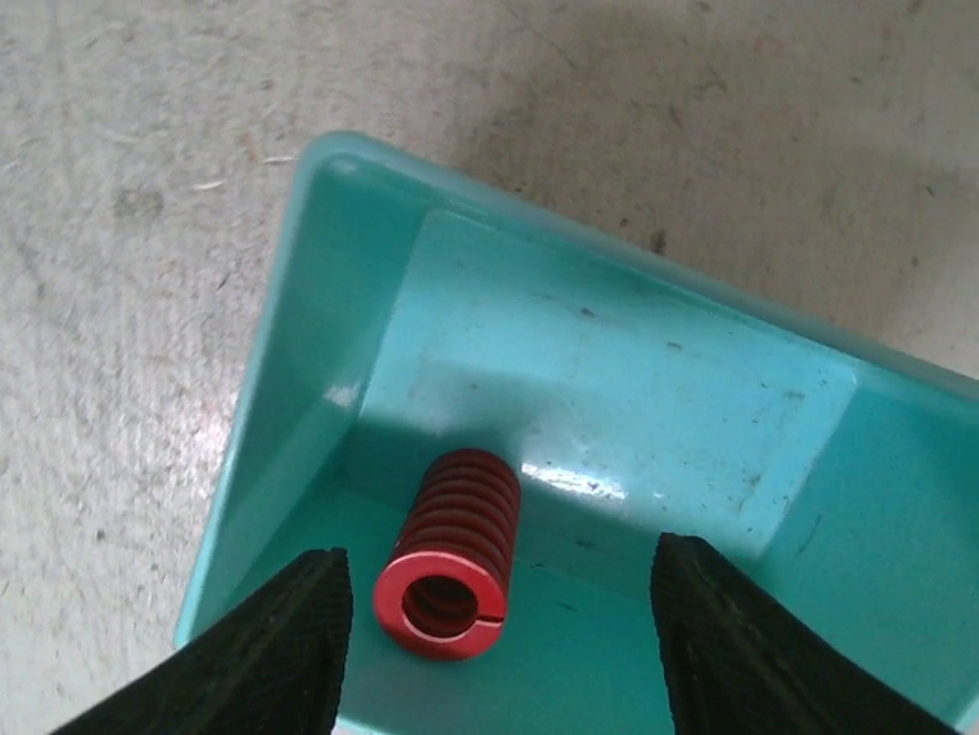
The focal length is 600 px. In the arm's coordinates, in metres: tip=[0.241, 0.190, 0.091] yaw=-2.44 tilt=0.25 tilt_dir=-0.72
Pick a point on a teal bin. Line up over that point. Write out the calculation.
Teal bin: at (444, 317)
Where the gripper would land: (504, 423)
Error right in the image ≈ -0.016 m
Error up in the image ≈ 0.031 m
Image right, in the arm's axes = (cos(yaw), sin(yaw)) = (cos(-2.44), sin(-2.44)) = (-0.764, -0.645)
Image up, in the arm's axes = (-sin(yaw), cos(yaw)) = (0.645, -0.764)
Move = error right × image right + error up × image up = -0.016 × (-0.764, -0.645) + 0.031 × (0.645, -0.764) = (0.032, -0.013) m
Goal = tip + move = (0.241, 0.190) + (0.032, -0.013) = (0.273, 0.177) m
Distance to move = √(0.032² + (-0.013)²) = 0.035 m
Lined up already (within 0.02 m)? 0.035 ≥ 0.02, so no
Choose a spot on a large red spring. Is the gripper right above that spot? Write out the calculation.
Large red spring: at (444, 582)
Where the gripper would land: (504, 423)
Error right in the image ≈ -0.013 m
Error up in the image ≈ -0.027 m
Image right, in the arm's axes = (cos(yaw), sin(yaw)) = (cos(-2.44), sin(-2.44)) = (-0.764, -0.645)
Image up, in the arm's axes = (-sin(yaw), cos(yaw)) = (0.645, -0.764)
Move = error right × image right + error up × image up = -0.013 × (-0.764, -0.645) + (-0.027) × (0.645, -0.764) = (-0.007, 0.029) m
Goal = tip + move = (0.241, 0.190) + (-0.007, 0.029) = (0.234, 0.219) m
Distance to move = √((-0.007)² + 0.029²) = 0.030 m
Lined up (within 0.02 m)? 0.030 ≥ 0.02, so no
